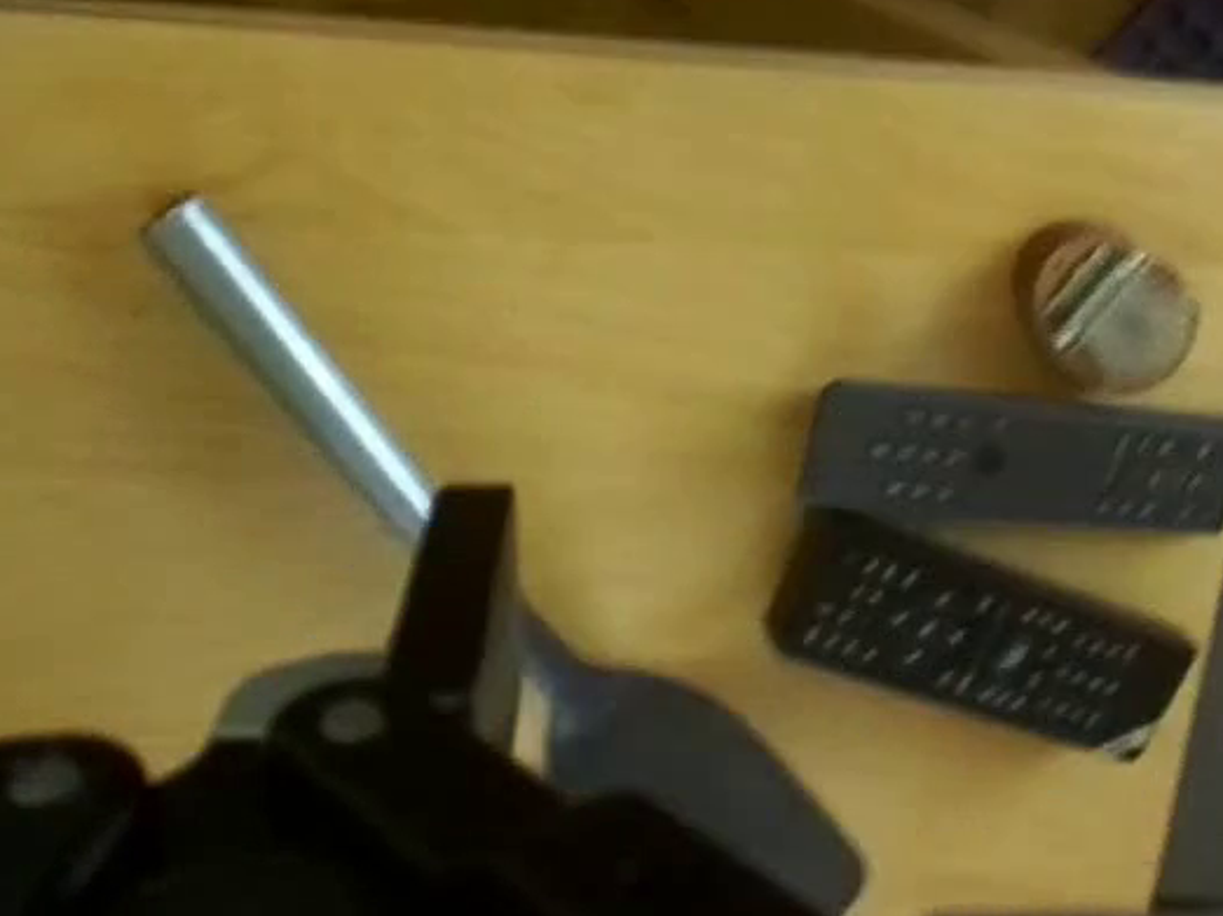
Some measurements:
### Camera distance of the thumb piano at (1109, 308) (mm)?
~551 mm

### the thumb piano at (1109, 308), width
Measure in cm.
~6.5 cm

